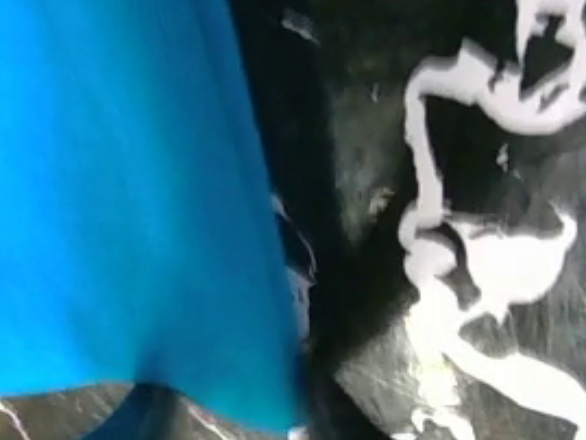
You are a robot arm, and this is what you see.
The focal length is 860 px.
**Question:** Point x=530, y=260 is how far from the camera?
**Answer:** 11.5cm

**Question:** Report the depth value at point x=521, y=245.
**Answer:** 11.4cm

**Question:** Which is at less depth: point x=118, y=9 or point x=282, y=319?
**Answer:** point x=118, y=9

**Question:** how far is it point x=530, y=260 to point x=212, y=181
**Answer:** 4.4cm

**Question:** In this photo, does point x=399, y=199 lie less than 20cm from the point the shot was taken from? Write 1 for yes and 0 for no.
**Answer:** 1

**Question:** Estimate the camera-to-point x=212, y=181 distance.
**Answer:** 10.9cm

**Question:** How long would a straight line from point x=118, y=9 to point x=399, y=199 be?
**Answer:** 4.4cm

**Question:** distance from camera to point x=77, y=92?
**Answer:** 10.4cm

